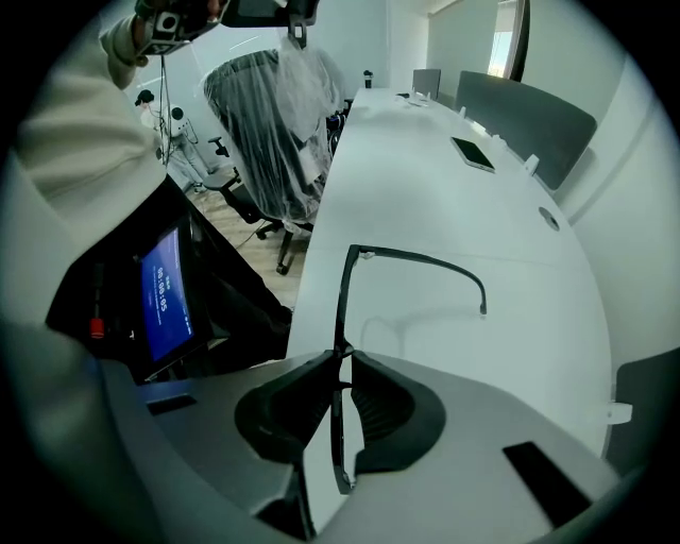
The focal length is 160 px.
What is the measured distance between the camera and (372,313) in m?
0.152

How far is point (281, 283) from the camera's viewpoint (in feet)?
3.385

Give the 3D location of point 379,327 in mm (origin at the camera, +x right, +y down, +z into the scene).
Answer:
(36, 53, 145)

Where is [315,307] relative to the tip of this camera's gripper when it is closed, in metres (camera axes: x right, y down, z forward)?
(-0.021, -0.017, 0.053)

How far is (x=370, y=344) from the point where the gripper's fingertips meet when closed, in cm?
4.8

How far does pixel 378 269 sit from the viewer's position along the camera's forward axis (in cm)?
17.2

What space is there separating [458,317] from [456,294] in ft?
0.080

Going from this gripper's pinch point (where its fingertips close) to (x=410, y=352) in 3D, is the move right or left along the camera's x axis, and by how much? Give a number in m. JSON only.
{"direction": "right", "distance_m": 0.070}

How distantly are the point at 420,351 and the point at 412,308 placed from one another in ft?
0.136

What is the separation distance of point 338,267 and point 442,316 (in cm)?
12.1

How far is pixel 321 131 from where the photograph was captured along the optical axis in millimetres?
506

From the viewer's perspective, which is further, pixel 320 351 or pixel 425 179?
pixel 425 179

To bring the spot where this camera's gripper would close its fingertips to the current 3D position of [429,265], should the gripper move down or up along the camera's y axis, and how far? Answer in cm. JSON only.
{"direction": "up", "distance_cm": 6.2}

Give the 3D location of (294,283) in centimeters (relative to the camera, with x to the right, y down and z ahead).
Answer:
(-31.3, 7.0, 102.9)

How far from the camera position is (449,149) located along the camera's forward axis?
29.8cm

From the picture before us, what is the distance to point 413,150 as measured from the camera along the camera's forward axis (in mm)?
293

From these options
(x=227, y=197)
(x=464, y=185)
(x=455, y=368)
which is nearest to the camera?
(x=455, y=368)

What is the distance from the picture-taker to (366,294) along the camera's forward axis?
6.32 inches

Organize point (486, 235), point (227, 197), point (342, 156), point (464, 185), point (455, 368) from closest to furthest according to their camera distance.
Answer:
point (455, 368) → point (486, 235) → point (464, 185) → point (342, 156) → point (227, 197)

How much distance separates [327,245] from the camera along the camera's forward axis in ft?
0.628

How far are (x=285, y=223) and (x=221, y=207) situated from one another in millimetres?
1475

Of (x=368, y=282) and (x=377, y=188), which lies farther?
(x=377, y=188)

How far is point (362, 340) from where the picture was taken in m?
0.141

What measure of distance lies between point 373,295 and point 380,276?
23 millimetres

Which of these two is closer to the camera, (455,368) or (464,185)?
(455,368)

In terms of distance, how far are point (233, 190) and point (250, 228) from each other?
0.612 meters

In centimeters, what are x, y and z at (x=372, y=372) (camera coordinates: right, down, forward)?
(1.6, 5.4, 7.8)
